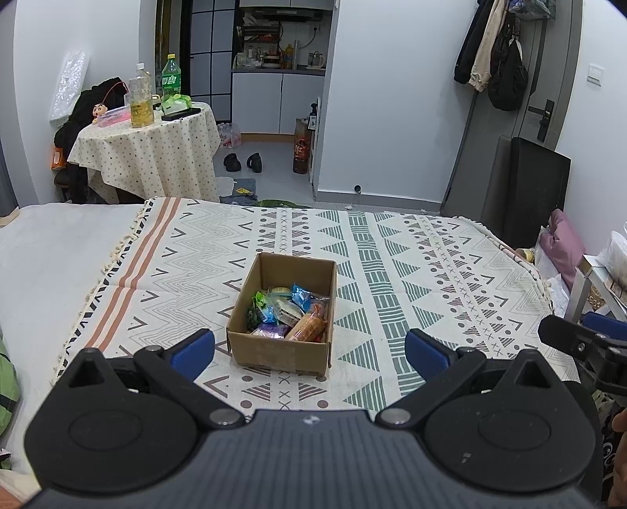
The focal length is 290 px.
Q: Please tell me the depth of the spot at pixel column 309, row 168 as seen from the camera. Use centimetres.
A: 208.9 cm
Q: What's the depth of the spot at pixel column 113, row 200 in this frame (centimetres)?
A: 115.0 cm
Q: Determine whether the spot at pixel column 110, row 400 is positioned farther from the camera than the spot at pixel column 480, row 118.
A: no
